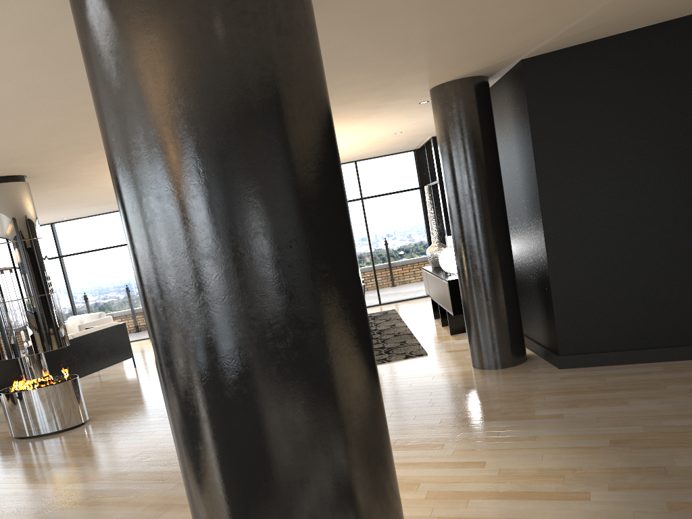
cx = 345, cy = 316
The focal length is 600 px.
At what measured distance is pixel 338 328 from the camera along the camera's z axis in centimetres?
229

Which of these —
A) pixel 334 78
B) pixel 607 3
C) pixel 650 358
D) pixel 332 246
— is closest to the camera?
pixel 332 246

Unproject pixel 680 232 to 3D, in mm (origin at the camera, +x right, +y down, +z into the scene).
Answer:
(2752, -689, 4902)

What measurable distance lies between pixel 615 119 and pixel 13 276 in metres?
5.90

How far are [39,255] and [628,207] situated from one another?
5.74 meters

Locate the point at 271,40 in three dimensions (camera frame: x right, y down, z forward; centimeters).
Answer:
(-26, -97, 209)

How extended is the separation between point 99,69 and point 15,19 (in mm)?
841

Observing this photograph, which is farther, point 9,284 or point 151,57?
point 9,284

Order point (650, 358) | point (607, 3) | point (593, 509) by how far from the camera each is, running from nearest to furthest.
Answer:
point (593, 509)
point (607, 3)
point (650, 358)

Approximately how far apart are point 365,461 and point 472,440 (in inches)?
79.5

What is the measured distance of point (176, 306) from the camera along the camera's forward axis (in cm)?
211

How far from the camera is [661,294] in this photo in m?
5.05

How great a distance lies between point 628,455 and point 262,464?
244 centimetres

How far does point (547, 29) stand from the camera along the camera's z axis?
4247 millimetres

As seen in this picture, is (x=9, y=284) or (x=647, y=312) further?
(x=9, y=284)

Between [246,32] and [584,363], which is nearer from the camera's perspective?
[246,32]

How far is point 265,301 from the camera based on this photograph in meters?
2.13

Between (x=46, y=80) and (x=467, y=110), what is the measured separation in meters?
3.52

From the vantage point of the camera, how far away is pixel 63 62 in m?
3.13

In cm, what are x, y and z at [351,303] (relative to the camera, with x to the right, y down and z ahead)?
(2, -5, 235)

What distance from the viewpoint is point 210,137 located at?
79.7 inches

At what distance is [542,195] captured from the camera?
522cm

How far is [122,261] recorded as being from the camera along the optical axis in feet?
40.9
